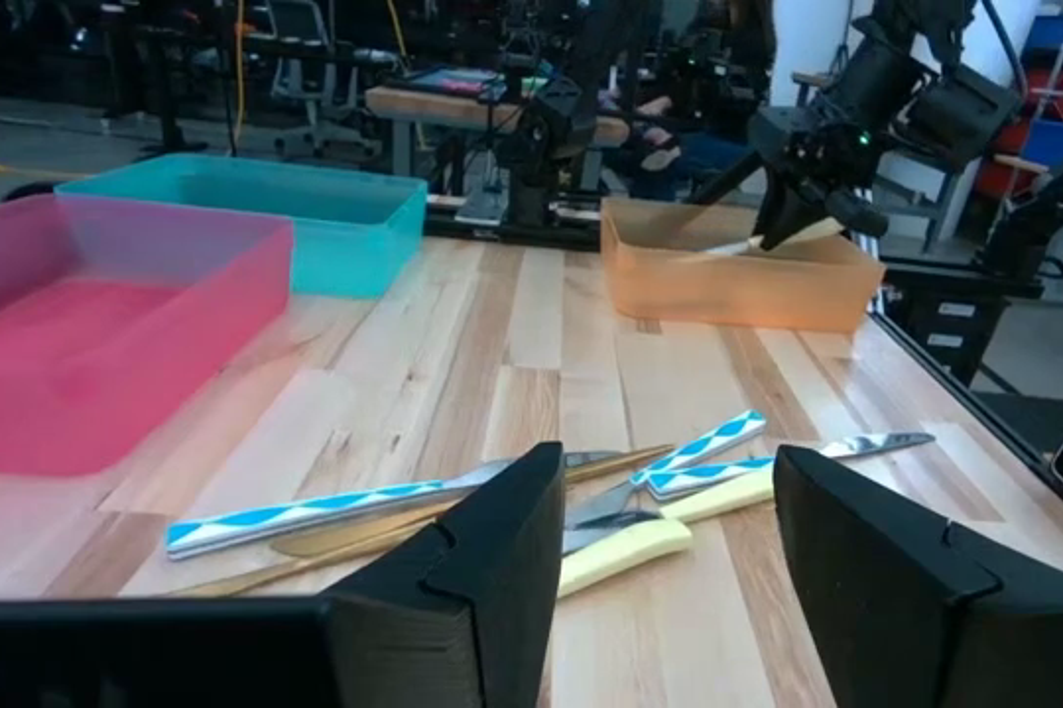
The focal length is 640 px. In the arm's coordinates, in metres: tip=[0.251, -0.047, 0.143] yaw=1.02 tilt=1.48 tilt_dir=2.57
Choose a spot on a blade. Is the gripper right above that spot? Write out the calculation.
Blade: at (861, 445)
Going straight down, the gripper lands: below the picture
Offset right in the picture ≈ 0.176 m
Offset up in the picture ≈ 0.263 m
Picture right, in the arm's axes = (cos(yaw), sin(yaw)) = (cos(1.02), sin(1.02)) = (0.523, 0.852)
Picture up, in the arm's axes = (-sin(yaw), cos(yaw)) = (-0.852, 0.523)
Move = offset right · picture right + offset up · picture up = 0.176 · (0.523, 0.852) + 0.263 · (-0.852, 0.523) = (-0.132, 0.288) m
Target = tip + move = (0.251, -0.047) + (-0.132, 0.288) = (0.119, 0.241) m
Distance to move = √((-0.132)² + 0.288²) = 0.317 m
Lined up (within 0.02 m)? 0.317 ≥ 0.02, so no
